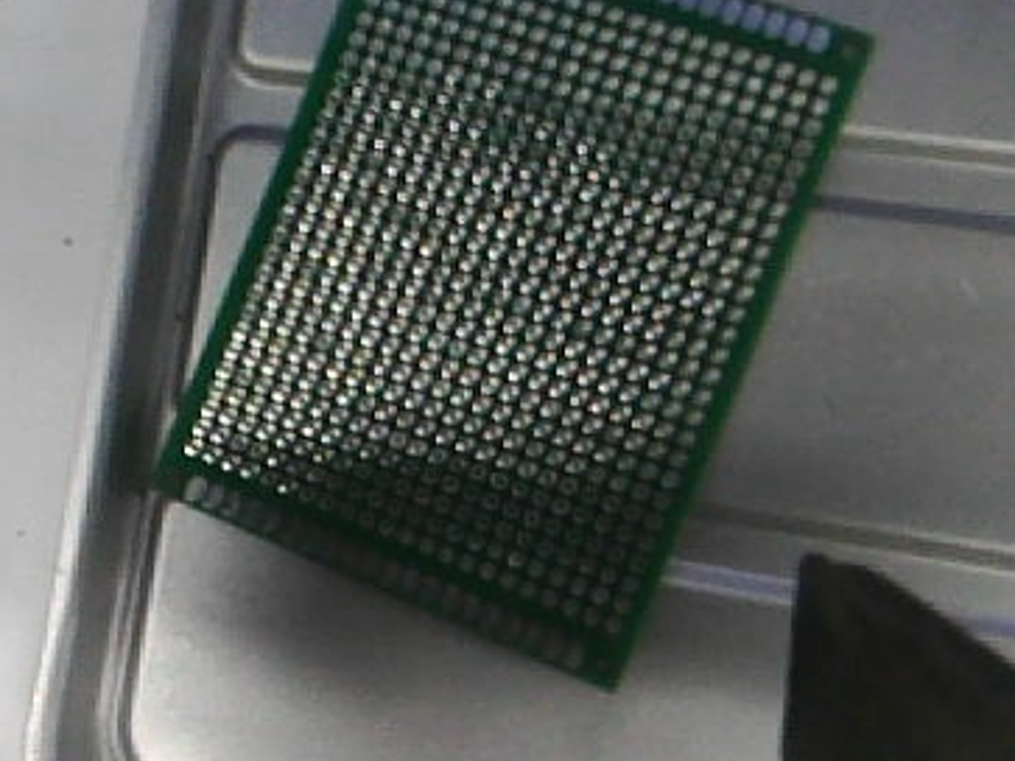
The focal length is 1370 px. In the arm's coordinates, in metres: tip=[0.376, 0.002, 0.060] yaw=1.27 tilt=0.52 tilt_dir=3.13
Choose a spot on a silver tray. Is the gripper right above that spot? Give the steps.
Silver tray: pixel (269, 754)
Spot straight below the gripper: (417, 632)
Offset right in the picture ≈ -0.018 m
Offset up in the picture ≈ -0.014 m
Picture right, in the arm's axes = (cos(yaw), sin(yaw)) = (cos(1.27), sin(1.27)) = (0.296, 0.955)
Picture up, in the arm's axes = (-sin(yaw), cos(yaw)) = (-0.955, 0.296)
Move = offset right × picture right + offset up × picture up = -0.018 × (0.296, 0.955) + (-0.014) × (-0.955, 0.296) = (0.008, -0.021) m
New position = tip + move = (0.376, 0.002) + (0.008, -0.021) = (0.384, -0.019) m
Distance to move = √(0.008² + (-0.021)²) = 0.022 m
Lined up (within 0.02 m)? 0.022 ≥ 0.02, so no
